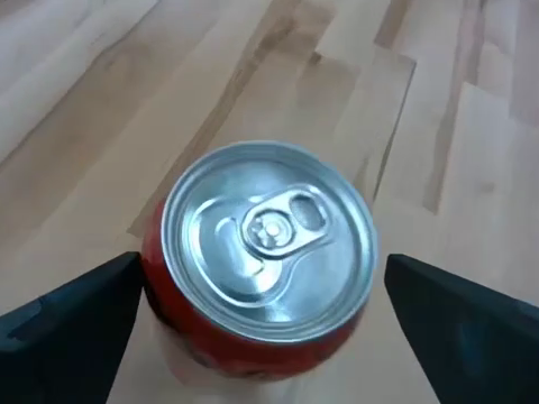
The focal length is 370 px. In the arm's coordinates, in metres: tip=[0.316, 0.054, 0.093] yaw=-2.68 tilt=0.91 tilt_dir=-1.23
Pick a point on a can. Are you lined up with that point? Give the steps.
Can: pixel (257, 253)
Where the gripper would land if lowered vertically: (265, 268)
Offset right in the image: about -0.005 m
Offset up in the image: about -0.001 m
Image right, in the arm's axes = (cos(yaw), sin(yaw)) = (cos(-2.68), sin(-2.68)) = (-0.895, -0.445)
Image up, in the arm's axes = (-sin(yaw), cos(yaw)) = (0.445, -0.895)
Move = offset right * image right + offset up * image up = -0.005 * (-0.895, -0.445) + (-0.001) * (0.445, -0.895) = (0.004, 0.003) m
New position = tip + move = (0.316, 0.054) + (0.004, 0.003) = (0.320, 0.057) m
Distance to move = sqrt(0.004^2 + 0.003^2) = 0.005 m
Lined up (within 0.02 m)? 0.005 < 0.02, so yes
